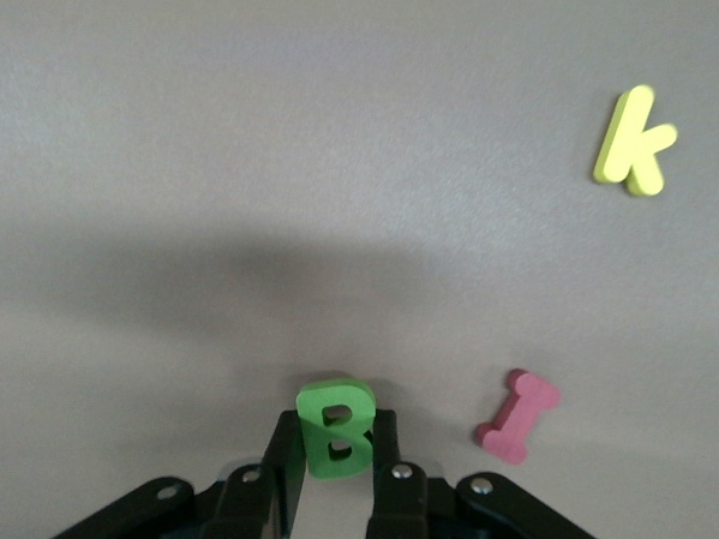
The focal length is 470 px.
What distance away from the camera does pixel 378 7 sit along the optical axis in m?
0.158

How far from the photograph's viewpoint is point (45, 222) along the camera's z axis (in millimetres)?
162

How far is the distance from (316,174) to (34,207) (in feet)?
0.322

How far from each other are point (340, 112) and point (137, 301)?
0.097m

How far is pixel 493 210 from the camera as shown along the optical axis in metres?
0.164

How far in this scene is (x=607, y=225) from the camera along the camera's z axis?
6.48 inches

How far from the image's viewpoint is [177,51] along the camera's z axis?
0.159 metres

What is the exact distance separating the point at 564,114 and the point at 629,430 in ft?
0.389

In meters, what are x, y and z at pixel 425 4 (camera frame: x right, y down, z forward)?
(0.023, -0.092, 0.159)

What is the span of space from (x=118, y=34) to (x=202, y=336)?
108 millimetres

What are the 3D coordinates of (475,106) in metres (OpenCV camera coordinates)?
(0.041, -0.057, 0.161)

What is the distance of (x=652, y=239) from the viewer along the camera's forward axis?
0.165m

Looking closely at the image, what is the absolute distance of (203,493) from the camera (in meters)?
0.119

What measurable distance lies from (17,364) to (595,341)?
207 millimetres

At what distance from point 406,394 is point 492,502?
0.217 ft

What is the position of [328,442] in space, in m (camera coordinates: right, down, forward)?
(-0.010, 0.055, 0.149)

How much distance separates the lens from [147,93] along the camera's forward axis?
159 mm

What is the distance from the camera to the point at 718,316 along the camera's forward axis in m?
0.168
